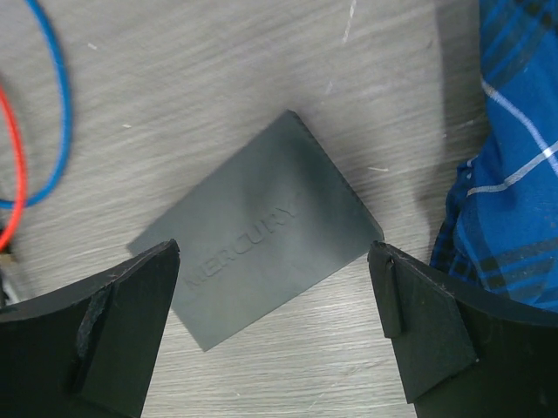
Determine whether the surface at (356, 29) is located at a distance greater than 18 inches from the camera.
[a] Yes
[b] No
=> b
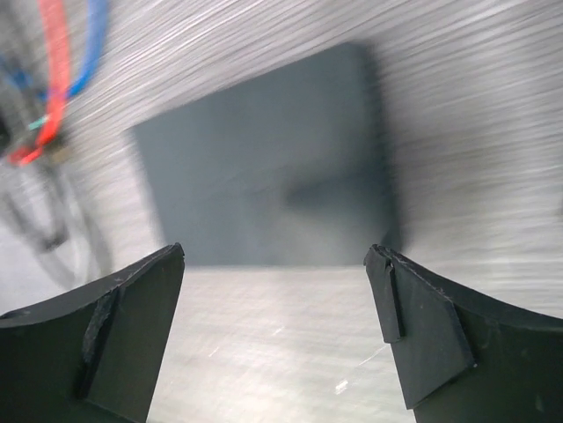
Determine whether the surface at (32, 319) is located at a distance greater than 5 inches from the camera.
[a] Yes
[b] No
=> b
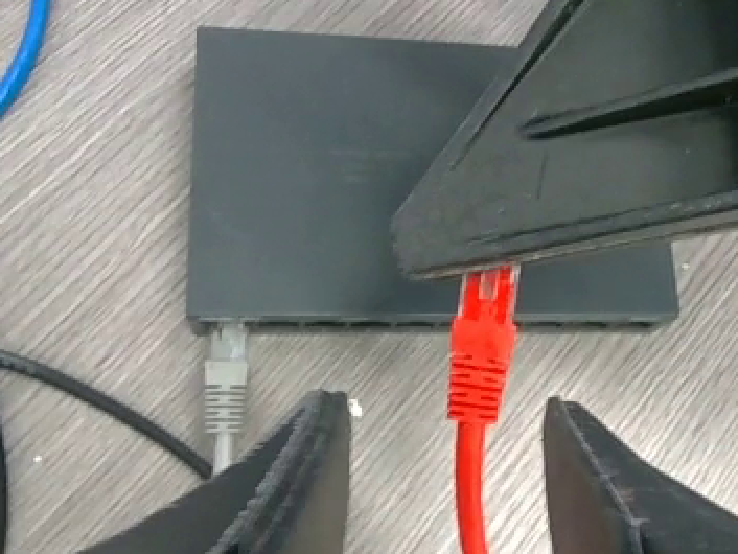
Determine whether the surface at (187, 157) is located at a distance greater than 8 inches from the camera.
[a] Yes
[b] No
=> a
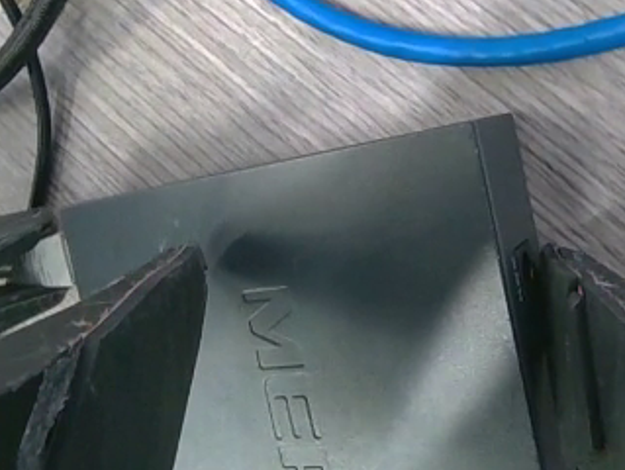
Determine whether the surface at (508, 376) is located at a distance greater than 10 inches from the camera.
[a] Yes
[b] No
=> b
